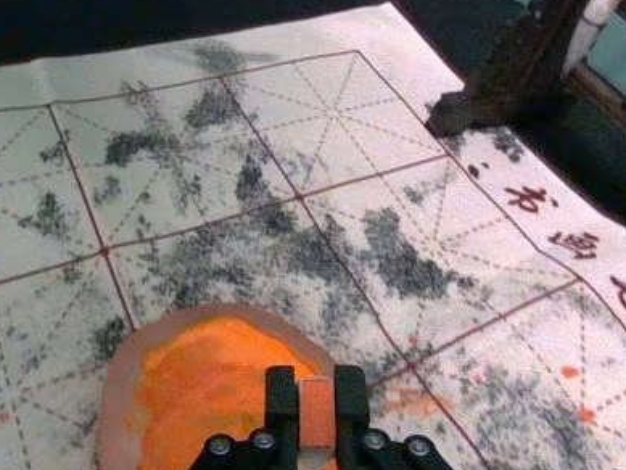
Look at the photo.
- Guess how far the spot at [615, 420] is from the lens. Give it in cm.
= 26.7
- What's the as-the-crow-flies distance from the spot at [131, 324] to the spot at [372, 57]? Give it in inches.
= 9.4
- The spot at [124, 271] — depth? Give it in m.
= 0.270
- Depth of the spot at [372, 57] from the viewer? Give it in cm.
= 40.4
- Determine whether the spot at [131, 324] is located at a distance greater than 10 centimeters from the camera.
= yes
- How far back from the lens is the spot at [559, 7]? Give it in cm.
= 31.7
